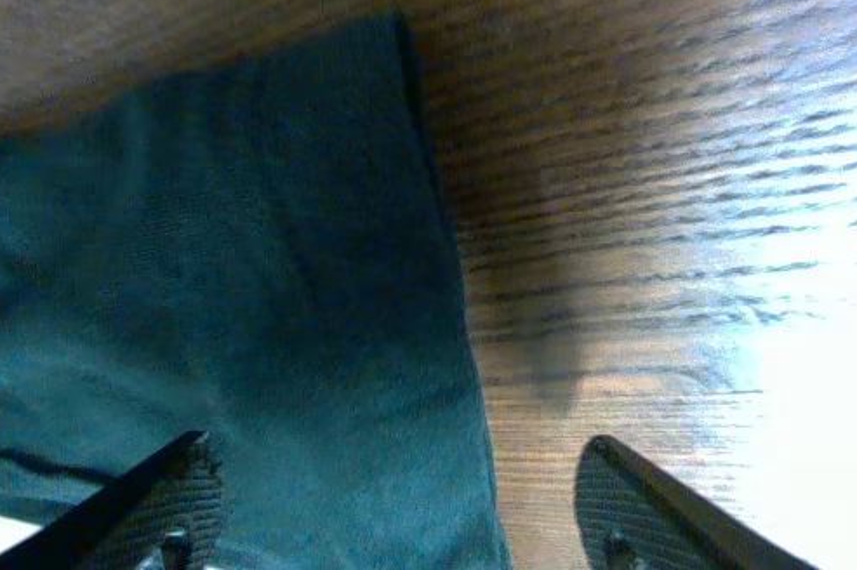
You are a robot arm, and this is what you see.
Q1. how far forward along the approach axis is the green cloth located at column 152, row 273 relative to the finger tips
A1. Roughly 0.029 m.

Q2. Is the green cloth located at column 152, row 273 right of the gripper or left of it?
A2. Left.

